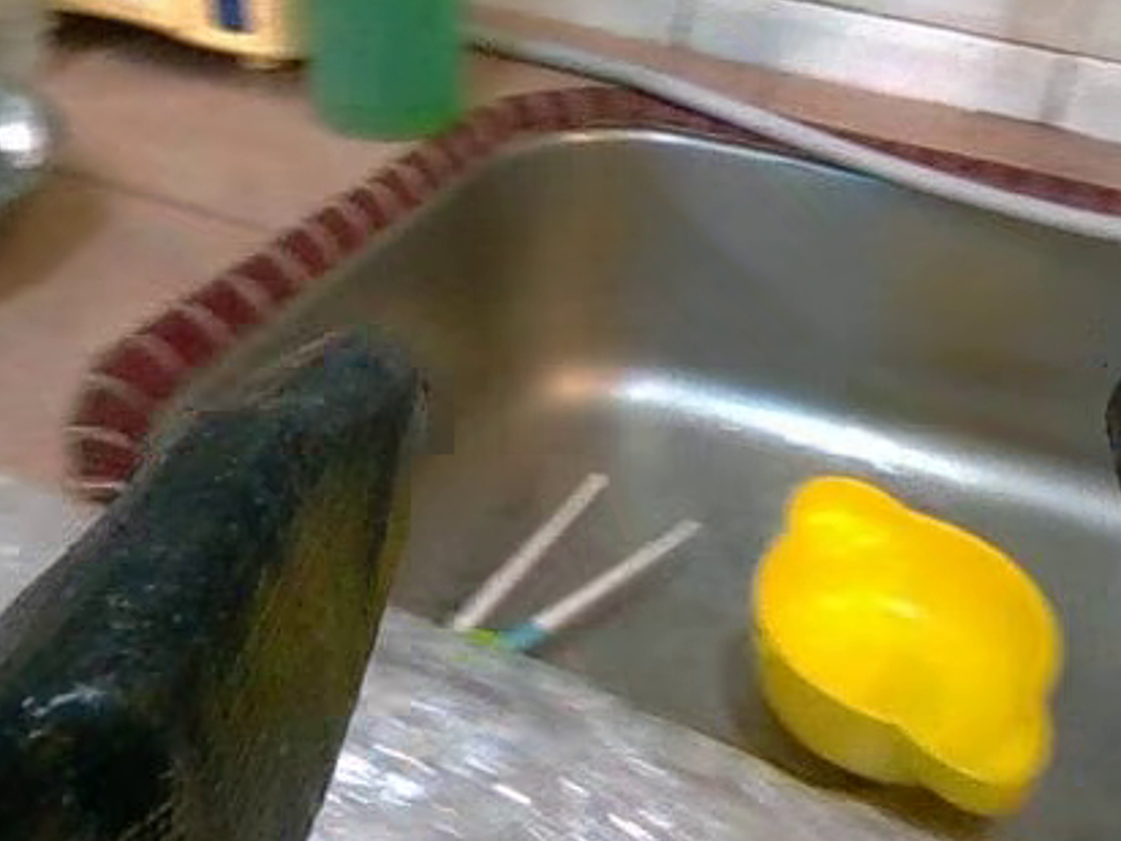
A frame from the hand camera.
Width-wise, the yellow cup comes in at 4.4in.
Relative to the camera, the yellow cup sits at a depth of 15.5in.
